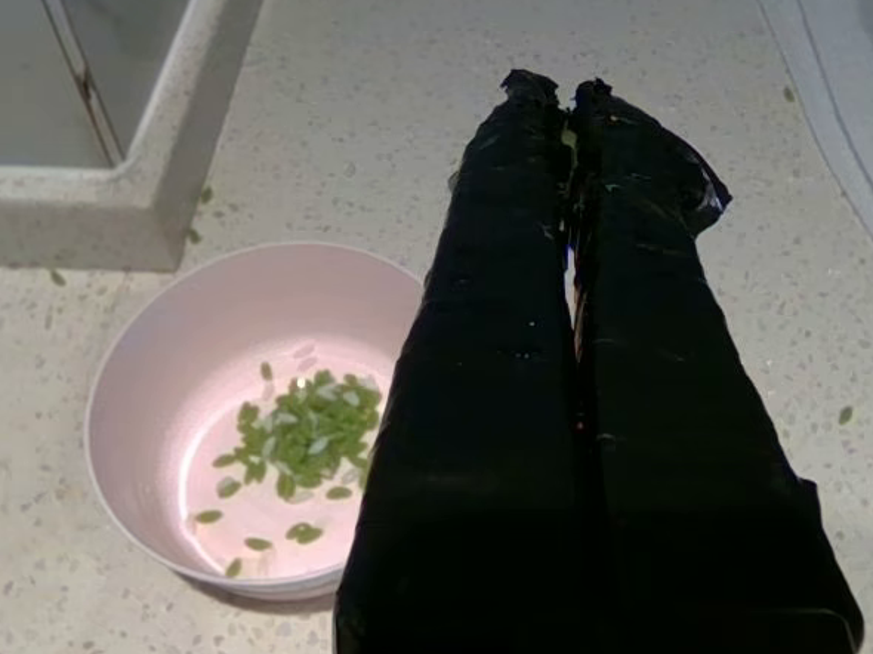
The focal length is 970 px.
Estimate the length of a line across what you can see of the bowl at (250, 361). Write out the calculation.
True size ≈ 11.1 cm
Endpoints: (189, 579), (284, 244)
Size in pixels = √((284 − 189)² + (579 − 244)²) = 348 px
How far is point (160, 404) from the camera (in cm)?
32.3
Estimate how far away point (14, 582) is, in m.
0.30
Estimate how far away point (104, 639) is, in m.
0.29
